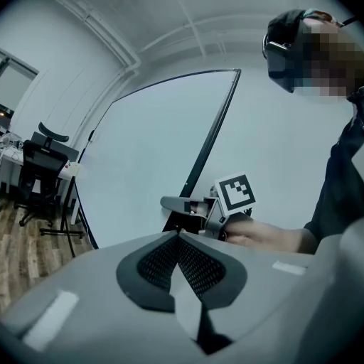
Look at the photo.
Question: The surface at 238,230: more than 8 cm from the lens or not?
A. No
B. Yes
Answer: B

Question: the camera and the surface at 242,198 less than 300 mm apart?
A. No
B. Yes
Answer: B

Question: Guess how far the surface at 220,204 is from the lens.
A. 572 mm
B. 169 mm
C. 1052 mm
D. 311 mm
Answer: B

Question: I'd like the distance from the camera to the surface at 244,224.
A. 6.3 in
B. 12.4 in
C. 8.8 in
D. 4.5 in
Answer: A

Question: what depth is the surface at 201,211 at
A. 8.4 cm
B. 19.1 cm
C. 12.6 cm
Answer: B

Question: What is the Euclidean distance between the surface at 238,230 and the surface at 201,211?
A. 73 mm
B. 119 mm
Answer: A

